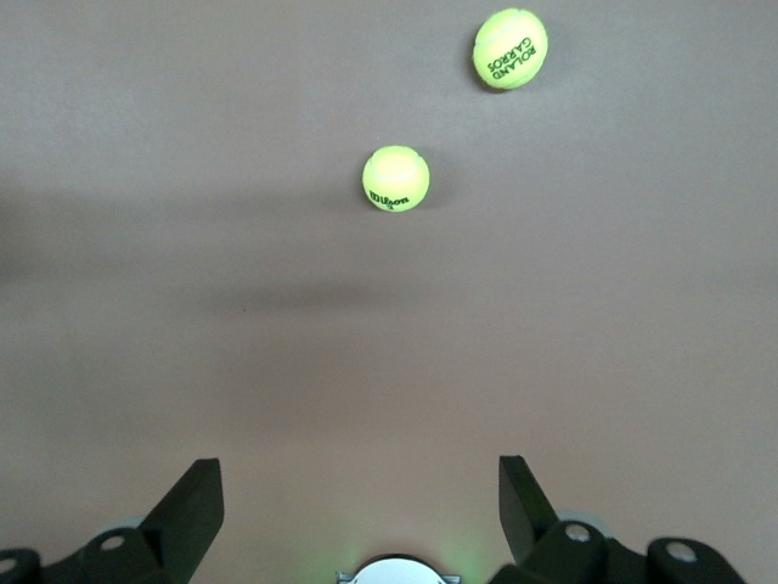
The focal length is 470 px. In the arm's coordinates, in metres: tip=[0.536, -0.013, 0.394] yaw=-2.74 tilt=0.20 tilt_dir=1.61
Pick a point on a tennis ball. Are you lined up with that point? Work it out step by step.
Tennis ball: pixel (512, 41)
Where the gripper would land: (403, 242)
Offset right in the image: about 0.100 m
Offset up in the image: about 0.194 m
Image right, in the arm's axes = (cos(yaw), sin(yaw)) = (cos(-2.74), sin(-2.74)) = (-0.920, -0.391)
Image up, in the arm's axes = (-sin(yaw), cos(yaw)) = (0.391, -0.920)
Move = offset right * image right + offset up * image up = 0.100 * (-0.920, -0.391) + 0.194 * (0.391, -0.920) = (-0.016, -0.218) m
Target = tip + move = (0.536, -0.013) + (-0.016, -0.218) = (0.520, -0.231) m
Distance to move = sqrt((-0.016)^2 + (-0.218)^2) = 0.219 m
Lined up (within 0.02 m)? 0.219 >= 0.02, so no
